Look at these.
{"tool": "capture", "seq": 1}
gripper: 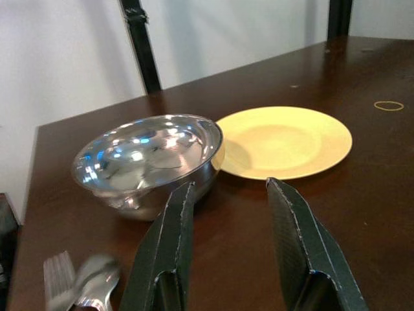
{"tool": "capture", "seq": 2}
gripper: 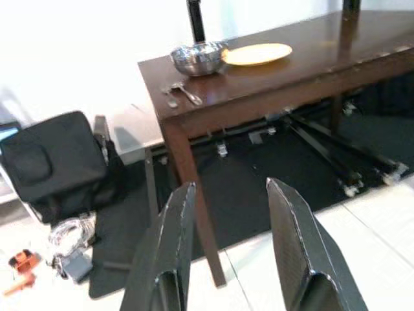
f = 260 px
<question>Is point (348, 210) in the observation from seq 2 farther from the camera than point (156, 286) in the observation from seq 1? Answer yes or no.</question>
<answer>Yes</answer>
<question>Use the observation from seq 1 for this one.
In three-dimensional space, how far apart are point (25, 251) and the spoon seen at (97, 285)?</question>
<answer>115mm</answer>
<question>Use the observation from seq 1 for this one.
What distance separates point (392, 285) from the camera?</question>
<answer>192mm</answer>
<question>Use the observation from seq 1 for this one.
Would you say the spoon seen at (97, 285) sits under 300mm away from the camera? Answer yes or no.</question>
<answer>Yes</answer>
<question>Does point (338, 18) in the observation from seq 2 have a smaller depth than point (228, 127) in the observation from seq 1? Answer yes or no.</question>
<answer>No</answer>
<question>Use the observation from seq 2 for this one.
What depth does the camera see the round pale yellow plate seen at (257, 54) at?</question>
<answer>822mm</answer>
